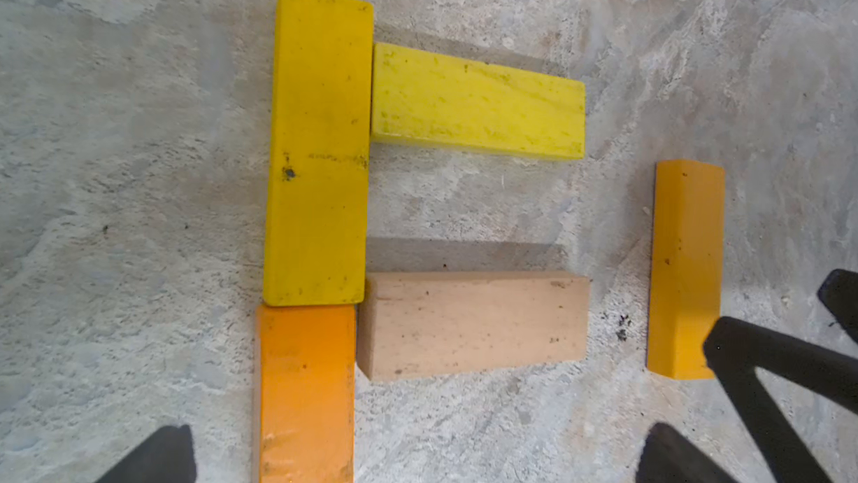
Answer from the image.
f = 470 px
am I lined up on the orange bar seen at (305, 338) to within 0.05 m
=> Yes
Checking alignment with the yellow side bar seen at (688, 186): does the arm go left or right?
=> right
